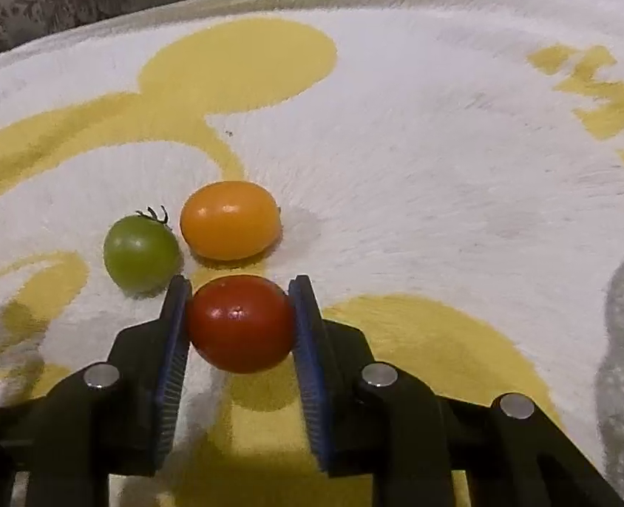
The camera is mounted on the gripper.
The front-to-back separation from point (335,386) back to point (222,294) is 1.0 inches.
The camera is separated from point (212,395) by 6.7 inches.
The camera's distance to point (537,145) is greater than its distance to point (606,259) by 1.5 inches.
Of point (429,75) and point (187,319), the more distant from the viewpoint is point (429,75).
